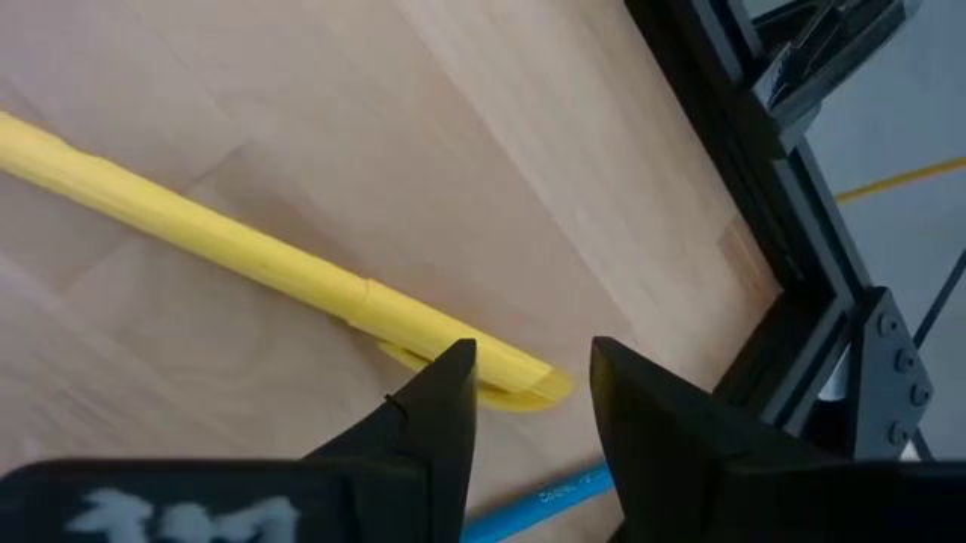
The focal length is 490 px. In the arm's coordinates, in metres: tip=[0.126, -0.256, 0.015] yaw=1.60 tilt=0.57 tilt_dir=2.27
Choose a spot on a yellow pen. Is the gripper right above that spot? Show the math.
Yellow pen: at (258, 258)
Going straight down, the gripper lands at: (496, 343)
Offset right in the image ≈ -0.055 m
Offset up in the image ≈ 0.022 m
Image right, in the arm's axes = (cos(yaw), sin(yaw)) = (cos(1.60), sin(1.60)) = (-0.029, 1.000)
Image up, in the arm's axes = (-sin(yaw), cos(yaw)) = (-1.000, -0.029)
Move = offset right * image right + offset up * image up = -0.055 * (-0.029, 1.000) + 0.022 * (-1.000, -0.029) = (-0.020, -0.056) m
Goal = tip + move = (0.126, -0.256) + (-0.020, -0.056) = (0.106, -0.312) m
Length of the move = sqrt((-0.020)^2 + (-0.056)^2) = 0.059 m
Lined up (within 0.02 m)? 0.059 >= 0.02, so no
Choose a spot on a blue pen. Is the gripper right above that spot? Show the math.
Blue pen: at (538, 495)
Going straight down, the gripper lands at: (496, 343)
Offset right in the image ≈ 0.019 m
Offset up in the image ≈ -0.049 m
Image right, in the arm's axes = (cos(yaw), sin(yaw)) = (cos(1.60), sin(1.60)) = (-0.029, 1.000)
Image up, in the arm's axes = (-sin(yaw), cos(yaw)) = (-1.000, -0.029)
Move = offset right * image right + offset up * image up = 0.019 * (-0.029, 1.000) + (-0.049) * (-1.000, -0.029) = (0.048, 0.020) m
Goal = tip + move = (0.126, -0.256) + (0.048, 0.020) = (0.174, -0.236) m
Length of the move = sqrt(0.048^2 + 0.020^2) = 0.052 m
Lined up (within 0.02 m)? 0.052 >= 0.02, so no
